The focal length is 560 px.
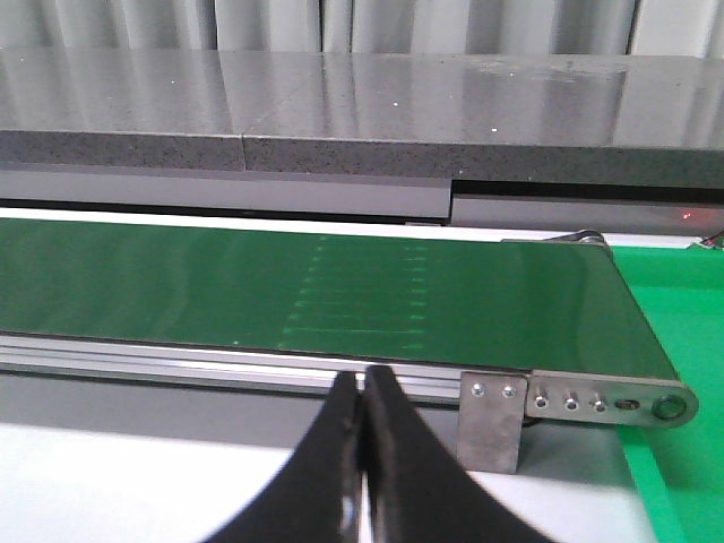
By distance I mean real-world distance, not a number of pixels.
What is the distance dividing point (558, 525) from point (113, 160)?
557 millimetres

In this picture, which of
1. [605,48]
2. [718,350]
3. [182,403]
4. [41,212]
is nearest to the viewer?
[182,403]

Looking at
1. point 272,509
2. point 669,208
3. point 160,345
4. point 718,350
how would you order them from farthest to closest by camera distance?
point 669,208, point 718,350, point 160,345, point 272,509

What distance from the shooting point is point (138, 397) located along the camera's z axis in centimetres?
38.0

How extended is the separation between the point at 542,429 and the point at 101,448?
0.270 meters

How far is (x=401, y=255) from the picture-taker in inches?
15.92

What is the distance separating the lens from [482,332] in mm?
321

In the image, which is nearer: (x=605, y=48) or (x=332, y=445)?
(x=332, y=445)

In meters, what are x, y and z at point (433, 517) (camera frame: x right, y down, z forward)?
(0.009, 0.030, 0.065)

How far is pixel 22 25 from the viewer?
49.57 inches

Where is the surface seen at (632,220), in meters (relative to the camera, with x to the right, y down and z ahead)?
(0.287, -0.040, 0.587)

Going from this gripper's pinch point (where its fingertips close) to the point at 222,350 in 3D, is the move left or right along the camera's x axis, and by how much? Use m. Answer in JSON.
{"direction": "left", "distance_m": 0.079}

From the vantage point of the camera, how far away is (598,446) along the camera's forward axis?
336 mm

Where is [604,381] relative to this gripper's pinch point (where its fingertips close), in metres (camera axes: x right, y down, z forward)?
(0.120, 0.030, 0.164)

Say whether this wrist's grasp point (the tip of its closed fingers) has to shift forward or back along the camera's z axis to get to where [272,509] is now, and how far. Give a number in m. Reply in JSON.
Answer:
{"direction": "back", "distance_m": 0.049}

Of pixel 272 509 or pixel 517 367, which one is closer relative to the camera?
pixel 272 509

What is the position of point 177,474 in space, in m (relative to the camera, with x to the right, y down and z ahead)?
(-0.104, 0.124, 0.323)

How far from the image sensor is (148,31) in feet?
4.012

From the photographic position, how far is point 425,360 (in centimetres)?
29.9

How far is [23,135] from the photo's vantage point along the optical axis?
0.621 m

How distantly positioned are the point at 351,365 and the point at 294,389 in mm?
38

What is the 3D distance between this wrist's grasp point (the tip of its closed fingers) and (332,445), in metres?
0.035

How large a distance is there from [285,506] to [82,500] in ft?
0.972

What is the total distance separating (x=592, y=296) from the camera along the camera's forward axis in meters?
0.353

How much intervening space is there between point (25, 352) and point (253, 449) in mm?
144

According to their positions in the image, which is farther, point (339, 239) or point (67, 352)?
point (339, 239)

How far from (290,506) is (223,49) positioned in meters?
1.268
